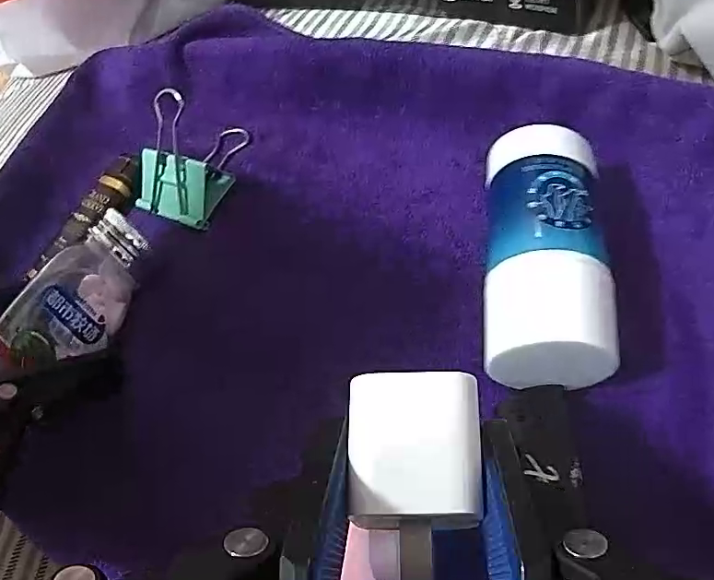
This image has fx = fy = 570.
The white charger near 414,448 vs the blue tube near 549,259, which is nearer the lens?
the white charger
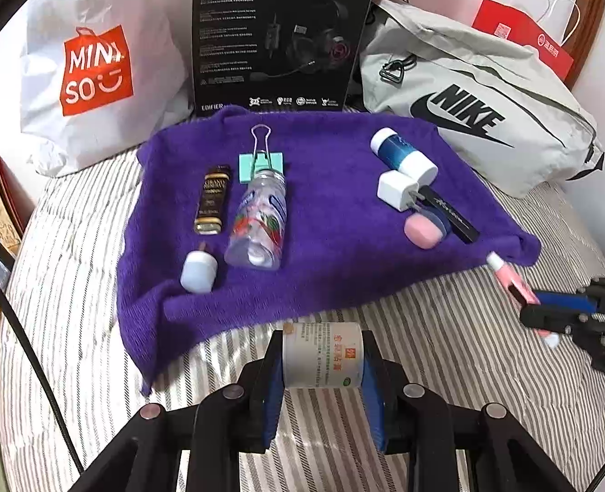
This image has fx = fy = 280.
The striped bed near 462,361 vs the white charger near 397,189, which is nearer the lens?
the striped bed
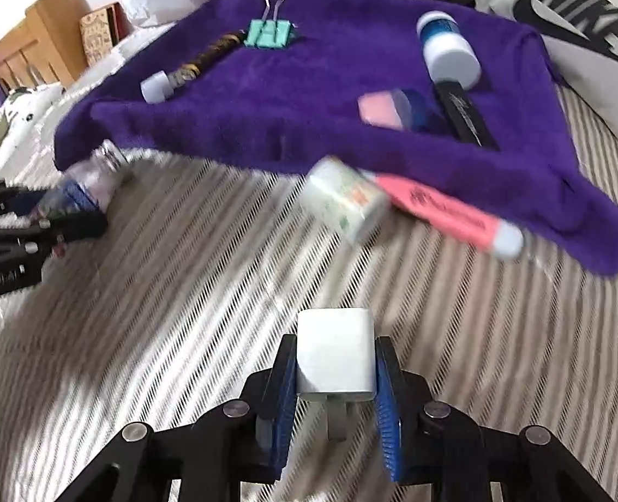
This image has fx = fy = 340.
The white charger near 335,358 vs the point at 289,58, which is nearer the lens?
the white charger near 335,358
